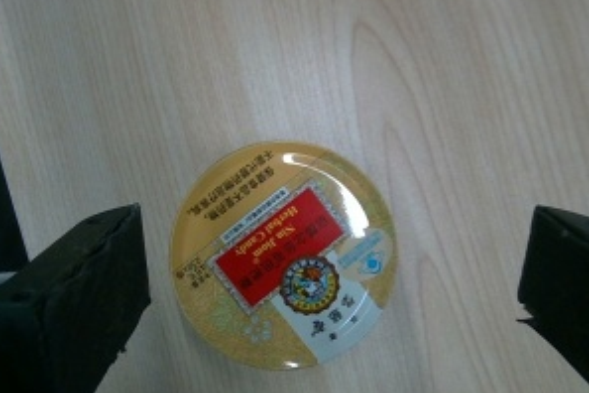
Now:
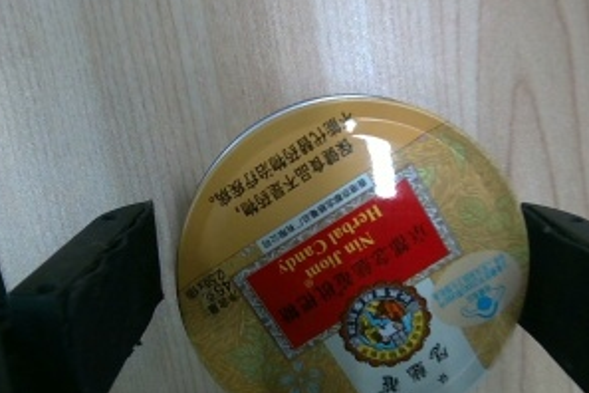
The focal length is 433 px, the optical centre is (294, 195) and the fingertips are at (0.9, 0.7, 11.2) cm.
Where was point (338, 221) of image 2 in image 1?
[270, 218]
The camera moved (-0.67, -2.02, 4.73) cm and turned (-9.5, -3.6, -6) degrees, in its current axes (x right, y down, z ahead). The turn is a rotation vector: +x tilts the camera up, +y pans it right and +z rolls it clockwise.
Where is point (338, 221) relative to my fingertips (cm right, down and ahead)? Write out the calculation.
In image 1: (270, 218)
Lens distortion: small
Corrected for the turn = (270, 218) rotated by (9.5, 3.6, 6) degrees = (299, 145)
Disparity in y = 145 - 221 = -76 px
Pixels from centre = 145 - 195 = -50 px
Depth = (focal length · move down - pixels from centre · move ahead) / disparity = (433 · (-2.02) - (-50) · 4.73) / (-76) = (-874.66 - (-236.5)) / (-76) = -638.16 / (-76) = 8.4 cm
Right of the camera = (x - centre x) · depth / focal length = (338 - 294) · 8.4 / 433 = 0.9 cm
Down from the camera = (y - centre y) · depth / focal length = (221 - 195) · 8.4 / 433 = 0.5 cm
Offset = (right, down, depth) - fingertips = (0.9, 0.5, 8.4) - (0.9, 0.7, 11.2) = (0.0, -0.2, -2.8) cm
Between the fingers? maybe
